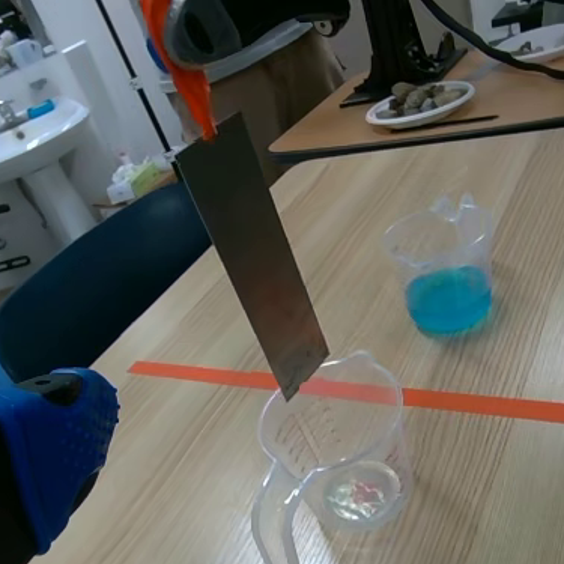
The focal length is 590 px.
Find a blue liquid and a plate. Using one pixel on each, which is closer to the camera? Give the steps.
Blue liquid: at (447, 301), depth ≈ 50.6 cm
Plate: at (424, 118), depth ≈ 92.3 cm
Comparison: 50.6 < 92.3
Closer: blue liquid
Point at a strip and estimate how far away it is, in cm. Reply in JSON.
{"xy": [548, 411], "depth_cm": 42.6}
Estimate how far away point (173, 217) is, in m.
0.87
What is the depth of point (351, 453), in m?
0.44
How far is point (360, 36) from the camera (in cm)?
134.7
